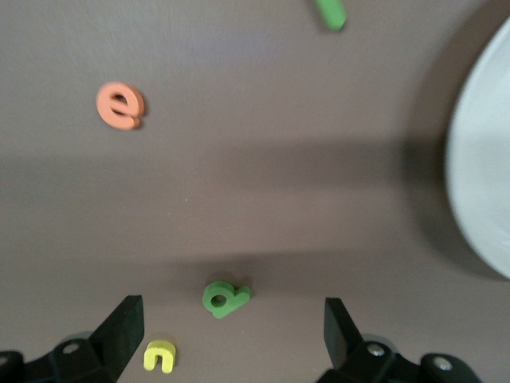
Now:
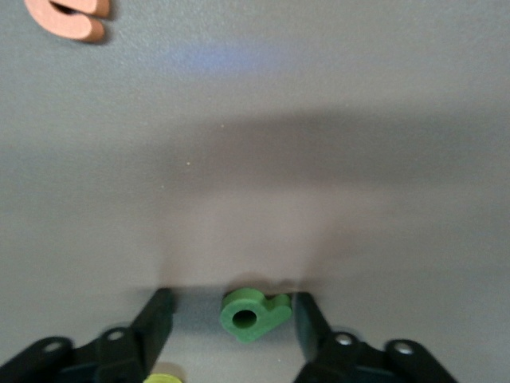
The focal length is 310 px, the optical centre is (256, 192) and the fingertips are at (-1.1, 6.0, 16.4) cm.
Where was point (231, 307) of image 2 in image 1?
[210, 293]
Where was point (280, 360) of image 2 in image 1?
[243, 332]
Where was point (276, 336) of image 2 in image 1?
[239, 313]
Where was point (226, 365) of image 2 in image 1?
[205, 334]
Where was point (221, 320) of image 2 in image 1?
[203, 301]
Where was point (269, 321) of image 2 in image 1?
[235, 302]
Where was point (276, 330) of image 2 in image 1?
[239, 309]
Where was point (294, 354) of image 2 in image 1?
[252, 328]
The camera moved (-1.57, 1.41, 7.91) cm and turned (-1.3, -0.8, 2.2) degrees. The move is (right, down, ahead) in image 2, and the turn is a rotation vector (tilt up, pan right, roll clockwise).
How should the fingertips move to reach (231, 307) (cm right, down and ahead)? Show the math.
In image 1: (210, 293)
Lens distortion: small, but the shift is too small to rely on once the turn is undone
Depth ≈ 14.4 cm
Right of the camera = (x - centre x) · depth / focal length = (231 - 256) · 14.4 / 310 = -1.2 cm
Down from the camera = (y - centre y) · depth / focal length = (307 - 192) · 14.4 / 310 = 5.3 cm
From the fingertips = (right, down, depth) - fingertips = (-1.2, 5.3, 14.4) - (-1.1, 6.0, 16.4) = (-0.1, -0.7, -2.0) cm
Is that point where the fingertips would close? yes
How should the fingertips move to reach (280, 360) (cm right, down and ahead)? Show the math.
In image 1: (243, 332)
Lens distortion: small
With the camera's turn undone = (243, 332) rotated by (1.3, 0.8, -2.2) degrees = (253, 324)
Shift in y = 324 - 360 = -36 px
Pixels from centre = 324 - 192 = 132 px
Depth = (focal length · move down - pixels from centre · move ahead) / shift = (310 · 1.41 - 132 · 7.91) / (-36) = (437.1 - 1044.12) / (-36) = -607.02 / (-36) = 16.9 cm
Right of the camera = (x - centre x) · depth / focal length = (280 - 256) · 16.9 / 310 = 1.3 cm
Down from the camera = (y - centre y) · depth / focal length = (360 - 192) · 16.9 / 310 = 9.2 cm
From the fingertips = (right, down, depth) - fingertips = (1.3, 9.2, 16.9) - (-1.1, 6.0, 16.4) = (2.4, 3.2, 0.5) cm
Is that point where the fingertips would close? no
